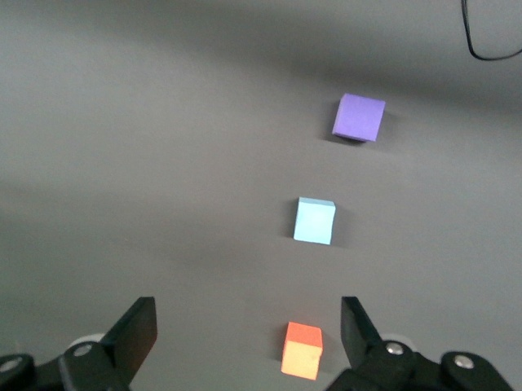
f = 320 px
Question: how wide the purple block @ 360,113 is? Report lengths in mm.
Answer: about 64 millimetres

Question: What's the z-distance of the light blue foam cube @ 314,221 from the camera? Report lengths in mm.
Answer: about 499 millimetres

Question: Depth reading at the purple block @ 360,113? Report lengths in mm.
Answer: about 472 millimetres

